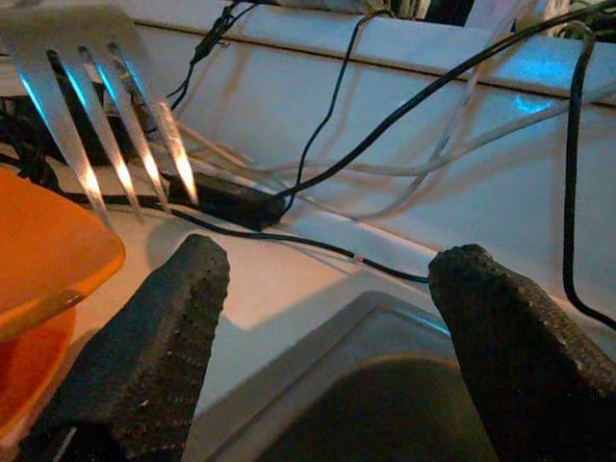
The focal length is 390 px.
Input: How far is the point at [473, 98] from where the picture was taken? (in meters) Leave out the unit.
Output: 0.336
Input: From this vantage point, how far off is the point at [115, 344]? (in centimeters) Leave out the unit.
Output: 6.1
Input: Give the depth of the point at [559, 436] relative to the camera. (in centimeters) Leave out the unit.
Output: 6.0
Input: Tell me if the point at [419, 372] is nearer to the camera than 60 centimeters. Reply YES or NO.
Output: YES.
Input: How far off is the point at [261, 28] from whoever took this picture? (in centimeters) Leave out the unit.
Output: 43.3
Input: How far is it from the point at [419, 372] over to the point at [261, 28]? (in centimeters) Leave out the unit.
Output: 39.1
